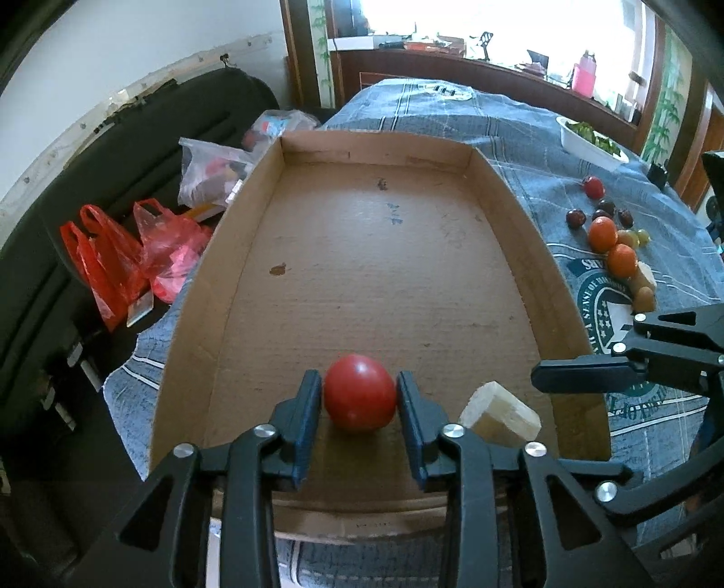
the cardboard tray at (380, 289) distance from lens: 16.9 cm
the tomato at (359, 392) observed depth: 10.0 cm
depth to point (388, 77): 79.6 cm
